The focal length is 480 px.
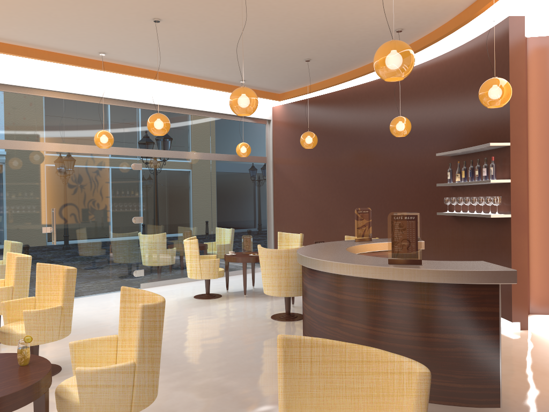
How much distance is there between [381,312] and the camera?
12.2 feet

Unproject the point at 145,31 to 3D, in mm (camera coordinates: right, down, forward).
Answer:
(-1796, -2423, 6622)

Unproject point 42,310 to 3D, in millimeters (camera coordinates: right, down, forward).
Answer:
(-2098, 944, 4302)

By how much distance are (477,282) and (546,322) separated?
3.51 metres

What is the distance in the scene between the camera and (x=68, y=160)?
8091mm

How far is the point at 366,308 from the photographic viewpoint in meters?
3.81

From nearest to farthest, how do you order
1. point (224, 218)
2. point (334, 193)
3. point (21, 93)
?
point (21, 93)
point (334, 193)
point (224, 218)

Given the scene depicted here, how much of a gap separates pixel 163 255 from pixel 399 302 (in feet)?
21.1

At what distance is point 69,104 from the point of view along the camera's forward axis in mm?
8102

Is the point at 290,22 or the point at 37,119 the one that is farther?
the point at 37,119

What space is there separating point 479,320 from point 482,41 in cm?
436

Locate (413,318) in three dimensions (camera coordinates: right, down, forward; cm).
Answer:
(105, 85, 360)

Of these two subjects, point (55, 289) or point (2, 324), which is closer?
point (55, 289)

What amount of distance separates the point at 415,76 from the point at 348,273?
506cm

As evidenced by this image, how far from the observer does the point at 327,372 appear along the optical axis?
6.89ft

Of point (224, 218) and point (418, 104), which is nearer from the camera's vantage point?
point (418, 104)

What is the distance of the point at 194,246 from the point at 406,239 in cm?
466

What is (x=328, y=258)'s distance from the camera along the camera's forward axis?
4240mm

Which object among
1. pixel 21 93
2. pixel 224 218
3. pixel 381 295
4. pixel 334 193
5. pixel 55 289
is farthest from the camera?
pixel 224 218

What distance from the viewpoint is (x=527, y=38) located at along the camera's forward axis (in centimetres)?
650

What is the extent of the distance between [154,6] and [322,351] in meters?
5.06

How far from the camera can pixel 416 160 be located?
25.7 feet

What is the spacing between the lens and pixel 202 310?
711cm
